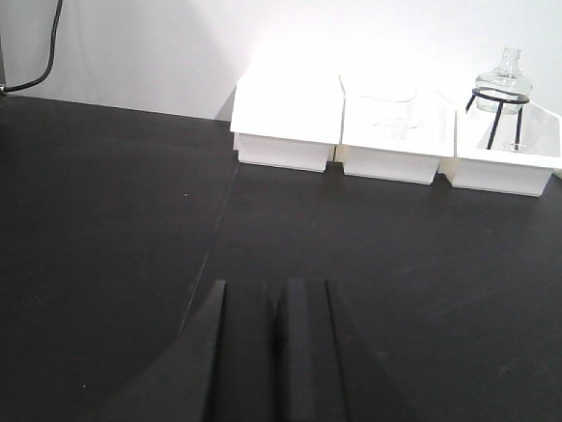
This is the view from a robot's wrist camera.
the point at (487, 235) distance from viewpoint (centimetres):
57.4
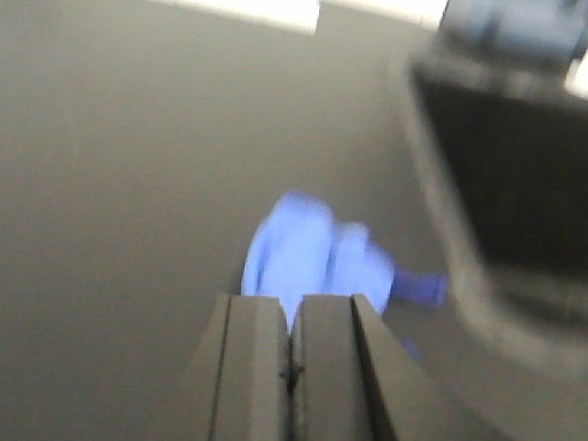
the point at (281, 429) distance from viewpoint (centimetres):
8.5
